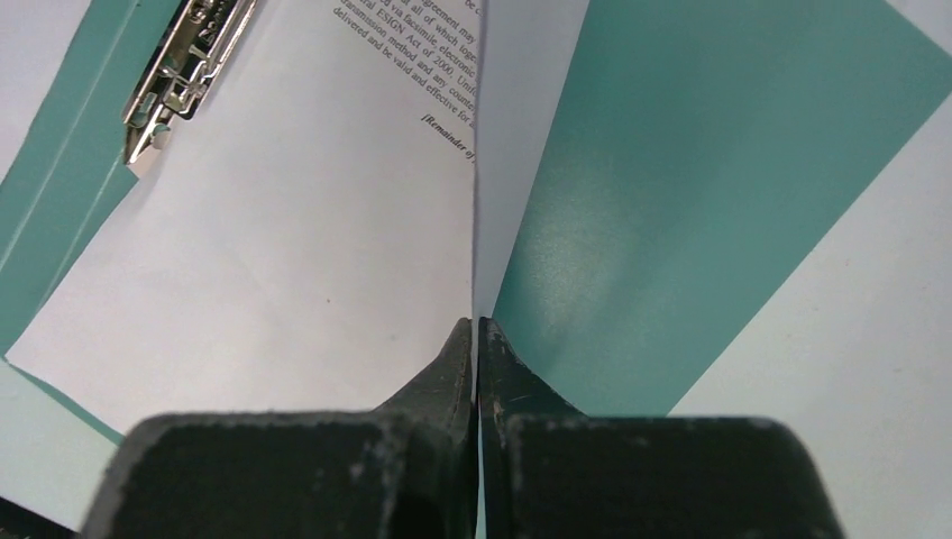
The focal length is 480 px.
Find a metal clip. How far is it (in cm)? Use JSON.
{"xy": [209, 21], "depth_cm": 17.2}
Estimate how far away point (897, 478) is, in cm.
19.5
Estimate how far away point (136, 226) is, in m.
0.190
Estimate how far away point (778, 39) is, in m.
0.165
